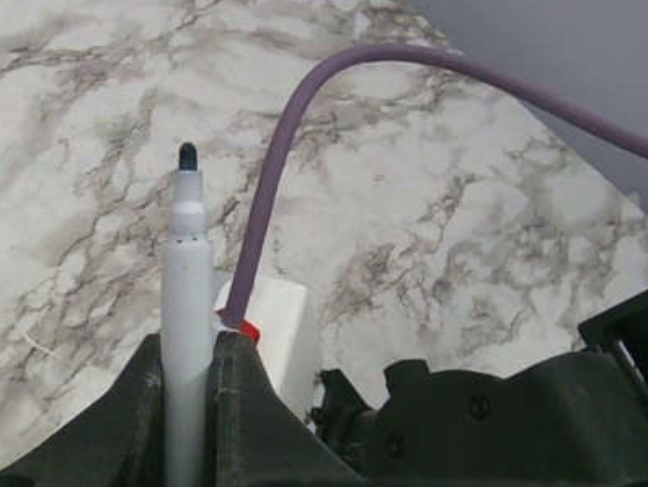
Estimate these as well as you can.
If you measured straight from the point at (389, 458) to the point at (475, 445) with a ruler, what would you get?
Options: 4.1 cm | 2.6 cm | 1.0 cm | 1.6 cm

2.6 cm

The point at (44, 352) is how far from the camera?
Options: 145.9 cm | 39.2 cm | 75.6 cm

39.2 cm

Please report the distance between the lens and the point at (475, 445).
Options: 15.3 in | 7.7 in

7.7 in

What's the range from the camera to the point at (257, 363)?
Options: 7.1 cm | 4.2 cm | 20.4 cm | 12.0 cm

12.0 cm

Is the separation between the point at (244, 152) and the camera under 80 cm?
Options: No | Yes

Yes

